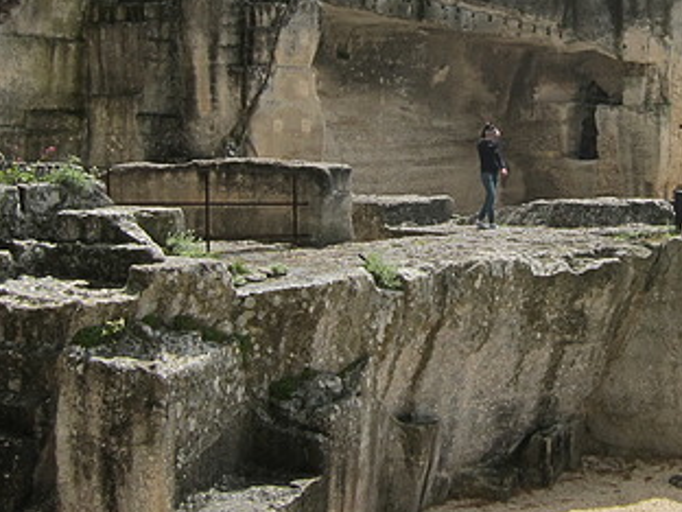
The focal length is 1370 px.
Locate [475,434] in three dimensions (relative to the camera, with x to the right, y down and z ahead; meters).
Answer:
(1.13, 1.49, 11.63)

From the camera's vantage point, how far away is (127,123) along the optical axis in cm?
1821

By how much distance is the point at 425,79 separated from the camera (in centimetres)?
2237

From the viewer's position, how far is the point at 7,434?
30.0 ft

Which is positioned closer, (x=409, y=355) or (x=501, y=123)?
(x=409, y=355)

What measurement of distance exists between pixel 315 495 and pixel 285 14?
9.65 m

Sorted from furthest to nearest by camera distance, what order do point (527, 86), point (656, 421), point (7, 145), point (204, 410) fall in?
point (527, 86) > point (7, 145) > point (656, 421) > point (204, 410)

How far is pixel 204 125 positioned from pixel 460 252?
676 centimetres

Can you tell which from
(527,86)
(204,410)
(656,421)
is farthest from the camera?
(527,86)

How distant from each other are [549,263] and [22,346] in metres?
4.77

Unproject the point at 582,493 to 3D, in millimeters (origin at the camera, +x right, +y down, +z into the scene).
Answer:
(2099, 2058, 11956)

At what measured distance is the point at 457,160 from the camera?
76.5ft

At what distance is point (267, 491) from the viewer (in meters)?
9.14

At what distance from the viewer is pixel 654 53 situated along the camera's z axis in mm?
23248

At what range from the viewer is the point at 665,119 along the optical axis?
23580 millimetres

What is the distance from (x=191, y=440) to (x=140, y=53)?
10018 mm

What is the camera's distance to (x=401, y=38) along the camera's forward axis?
21.6 m

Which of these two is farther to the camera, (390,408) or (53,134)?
(53,134)

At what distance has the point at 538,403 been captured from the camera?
12329 mm

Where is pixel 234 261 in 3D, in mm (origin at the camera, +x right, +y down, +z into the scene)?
(-774, 33, 10395)

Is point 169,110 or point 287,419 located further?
point 169,110

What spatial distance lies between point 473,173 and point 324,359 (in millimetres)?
14010

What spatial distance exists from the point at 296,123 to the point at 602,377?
6450 mm
